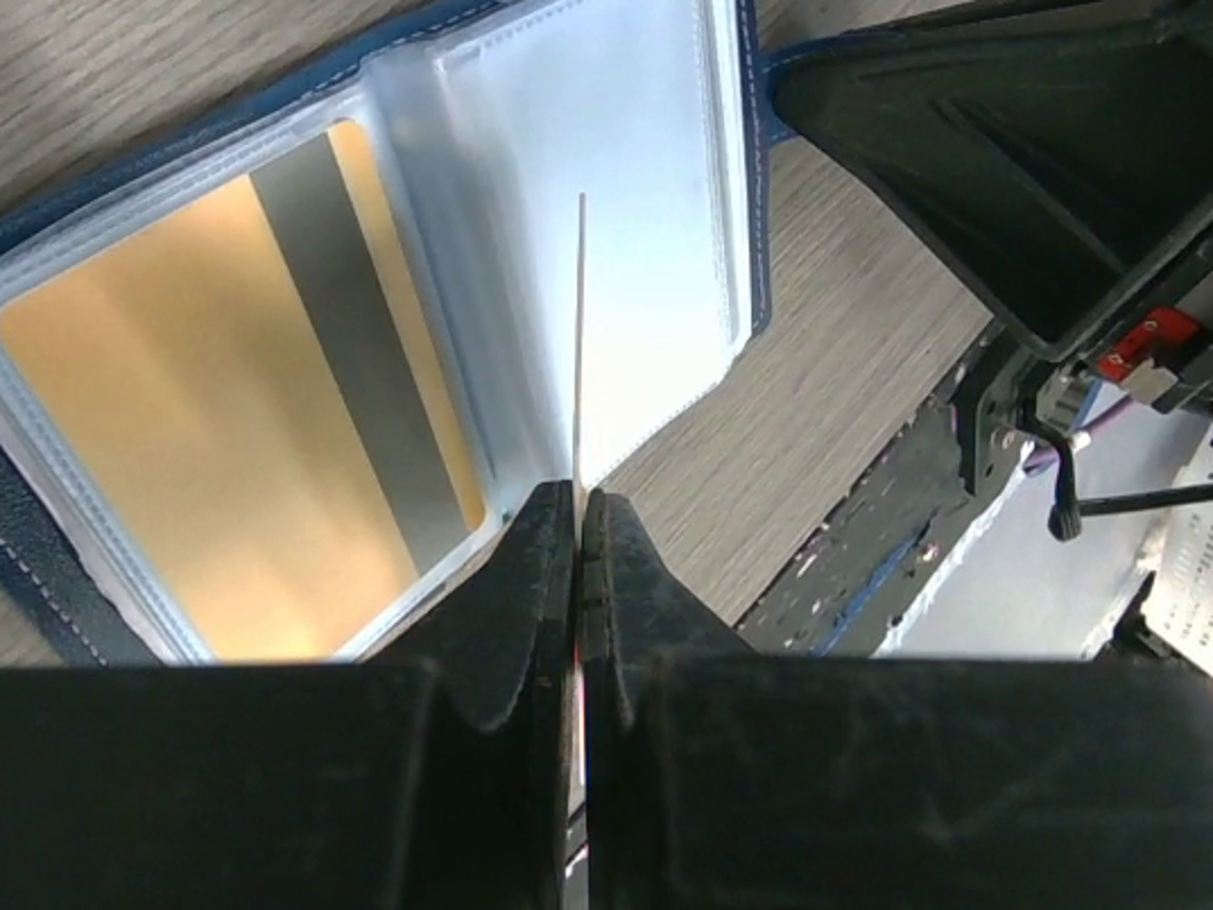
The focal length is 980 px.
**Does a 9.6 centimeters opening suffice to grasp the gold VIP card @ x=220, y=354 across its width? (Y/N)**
Y.

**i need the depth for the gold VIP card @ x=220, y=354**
0.133 meters.

